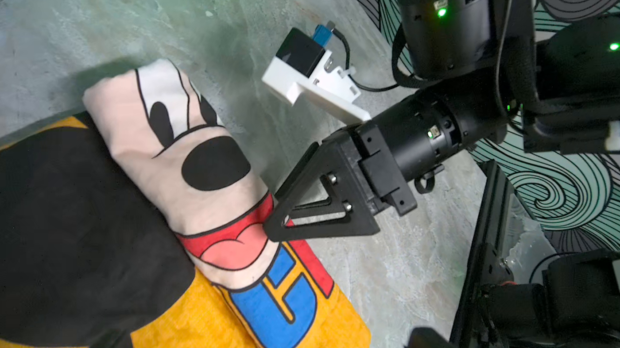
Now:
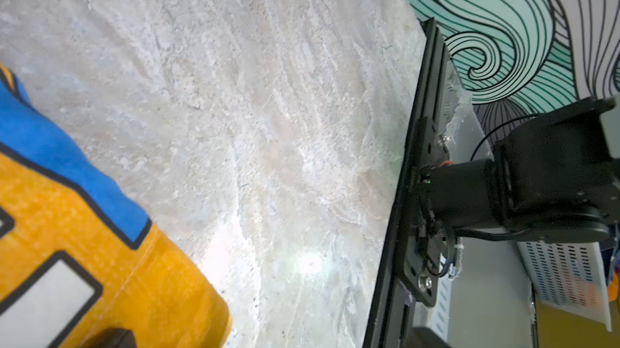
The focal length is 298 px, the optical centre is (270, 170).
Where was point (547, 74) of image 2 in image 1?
[615, 210]
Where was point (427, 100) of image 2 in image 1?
[489, 228]
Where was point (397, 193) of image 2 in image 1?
[461, 302]
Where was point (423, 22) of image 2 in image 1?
[483, 163]
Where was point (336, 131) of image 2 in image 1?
[409, 252]
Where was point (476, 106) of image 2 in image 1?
[548, 232]
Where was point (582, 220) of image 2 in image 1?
[609, 339]
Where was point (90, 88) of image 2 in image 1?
hidden
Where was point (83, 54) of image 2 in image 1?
hidden
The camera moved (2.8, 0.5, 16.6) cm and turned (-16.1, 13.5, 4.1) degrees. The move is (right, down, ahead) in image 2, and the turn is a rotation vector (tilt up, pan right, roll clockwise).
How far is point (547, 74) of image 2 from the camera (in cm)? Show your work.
In image 1: (615, 210)
Lens distortion: small
Without the rotation = (615, 210) rotated by (16.1, -13.5, -4.1) degrees = (486, 108)
Disparity in x = 486 - 547 = -61 px
Pixels from centre = 486 - 270 = 216 px
Depth = (focal length * move right - pixels from centre * move ahead) / disparity = (298 * 2.8 - 216 * 16.6) / (-61) = (834.4 - 3585.6) / (-61) = -2751.2 / (-61) = 45.1 cm
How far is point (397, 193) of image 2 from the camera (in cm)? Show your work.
In image 1: (461, 302)
Lens distortion: small, but non-square pixels can throw off triangulation
Depth: about 29.8 cm
